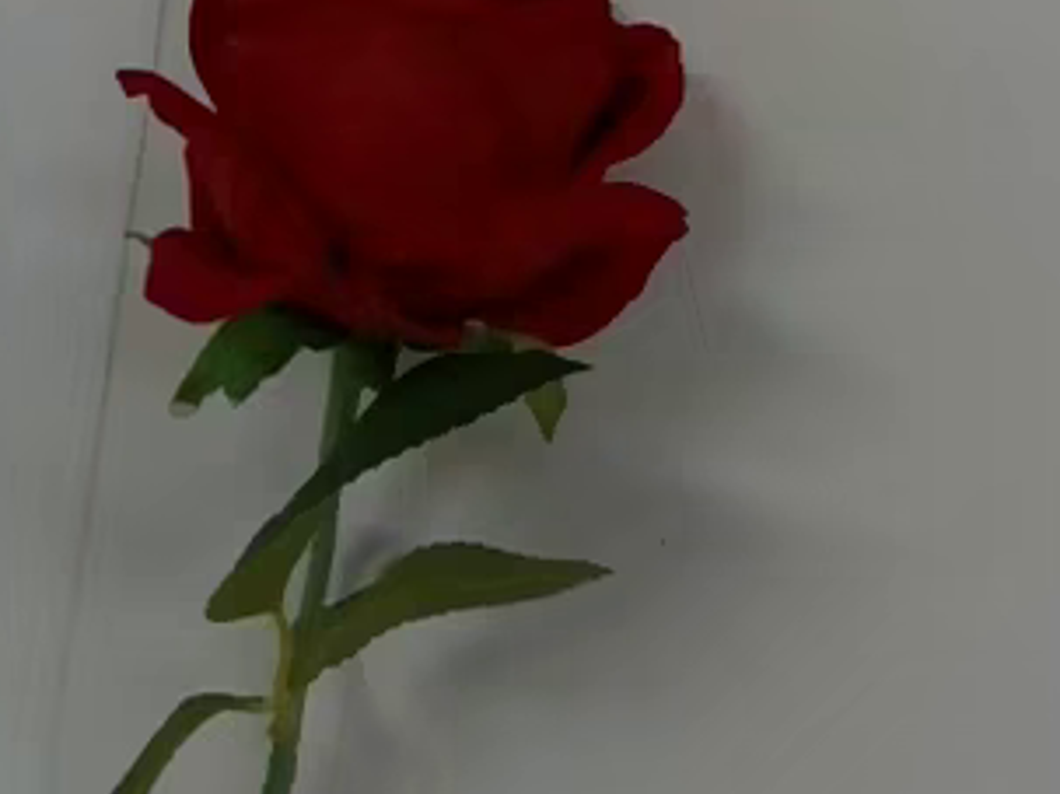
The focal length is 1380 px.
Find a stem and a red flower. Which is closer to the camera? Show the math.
Stem: pixel (288, 704), depth ≈ 25.2 cm
Red flower: pixel (428, 113), depth ≈ 18.5 cm
Compare the depths: 18.5 < 25.2
Closer to the camera: red flower
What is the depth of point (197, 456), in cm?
27.1
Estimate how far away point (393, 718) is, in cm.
26.8
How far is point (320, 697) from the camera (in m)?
0.271
